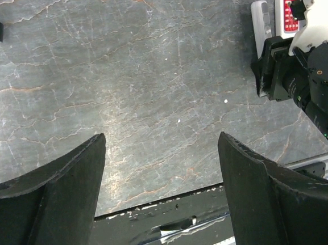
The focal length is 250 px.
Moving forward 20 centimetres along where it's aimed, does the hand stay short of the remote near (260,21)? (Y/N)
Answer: Y
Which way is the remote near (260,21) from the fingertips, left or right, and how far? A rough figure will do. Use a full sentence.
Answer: Laterally, the remote near (260,21) lies away from the gripper tips by 17 centimetres to the right.
